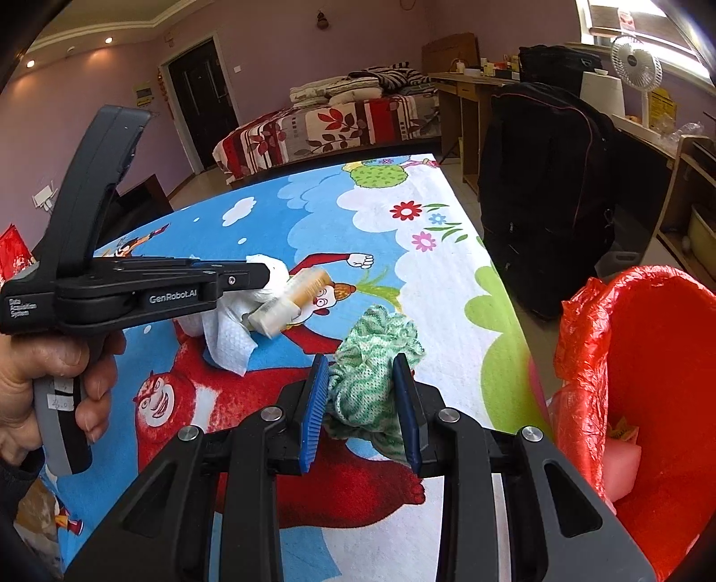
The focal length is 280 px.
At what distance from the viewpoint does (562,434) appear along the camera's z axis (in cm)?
9.5

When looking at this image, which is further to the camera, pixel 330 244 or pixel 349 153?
pixel 349 153

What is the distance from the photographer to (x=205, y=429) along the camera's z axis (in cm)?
15.5

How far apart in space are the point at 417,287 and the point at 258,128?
2261 millimetres

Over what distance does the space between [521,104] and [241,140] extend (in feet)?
6.87

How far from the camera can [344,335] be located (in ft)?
0.64

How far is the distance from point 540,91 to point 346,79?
2409 mm

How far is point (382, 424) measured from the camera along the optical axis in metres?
0.10

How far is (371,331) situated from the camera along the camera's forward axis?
0.451 feet

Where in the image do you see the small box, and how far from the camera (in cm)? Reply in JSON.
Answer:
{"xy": [290, 301], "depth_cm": 20.2}

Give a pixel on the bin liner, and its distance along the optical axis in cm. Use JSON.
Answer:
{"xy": [581, 348], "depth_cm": 11.3}

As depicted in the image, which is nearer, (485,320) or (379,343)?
(379,343)

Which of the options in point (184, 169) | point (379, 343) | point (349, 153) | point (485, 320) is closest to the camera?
point (379, 343)

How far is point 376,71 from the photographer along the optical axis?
2089mm

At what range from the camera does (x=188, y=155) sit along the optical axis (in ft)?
10.47

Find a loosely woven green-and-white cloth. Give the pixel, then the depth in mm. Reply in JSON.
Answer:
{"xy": [375, 358], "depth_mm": 117}

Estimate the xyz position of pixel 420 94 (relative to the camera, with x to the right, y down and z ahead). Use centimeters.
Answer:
(47.5, -159.3, 172.2)

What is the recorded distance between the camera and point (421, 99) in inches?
65.83

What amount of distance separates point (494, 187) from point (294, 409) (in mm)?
934

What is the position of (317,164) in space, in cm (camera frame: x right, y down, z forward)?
(-36.6, -112.1, 214.8)
